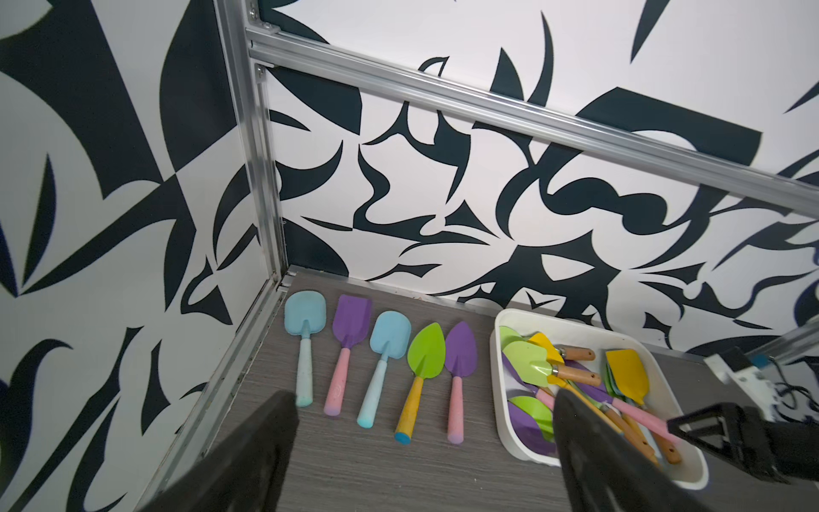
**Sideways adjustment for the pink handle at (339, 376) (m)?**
Just about 0.129 m left.

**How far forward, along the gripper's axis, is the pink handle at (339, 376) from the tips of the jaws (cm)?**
27.0 cm ahead.

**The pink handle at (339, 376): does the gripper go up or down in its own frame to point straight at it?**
It's down in the gripper's frame.

